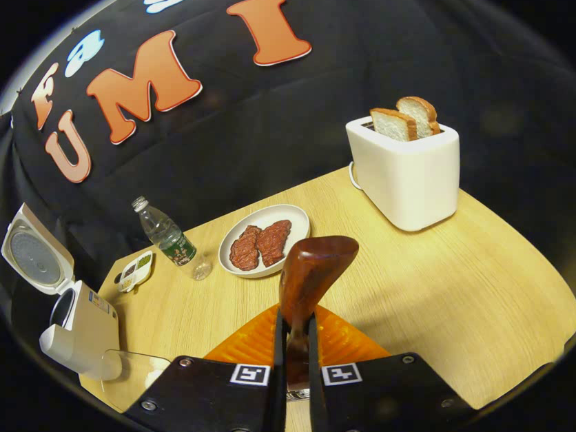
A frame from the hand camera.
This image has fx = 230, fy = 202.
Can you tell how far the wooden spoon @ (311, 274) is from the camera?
Roughly 90 millimeters.

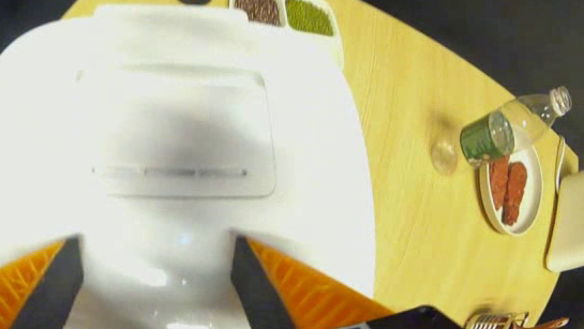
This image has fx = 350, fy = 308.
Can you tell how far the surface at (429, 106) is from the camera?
Roughly 480 millimeters.

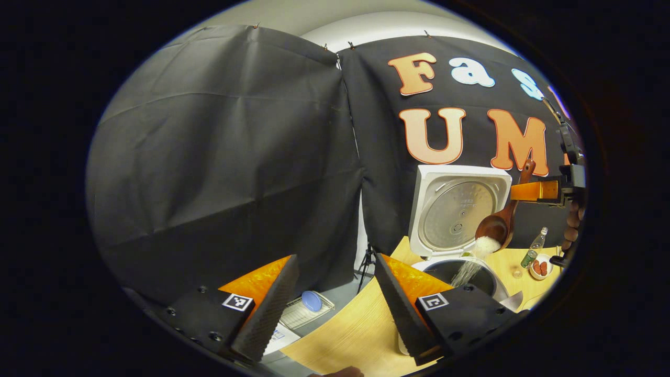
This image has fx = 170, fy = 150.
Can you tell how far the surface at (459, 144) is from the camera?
Roughly 572 millimeters.

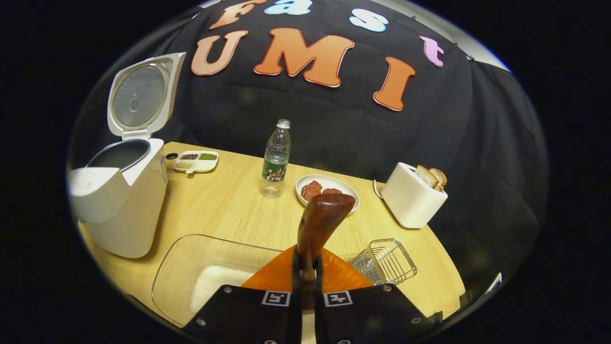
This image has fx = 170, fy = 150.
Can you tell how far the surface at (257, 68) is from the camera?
Roughly 519 millimeters.

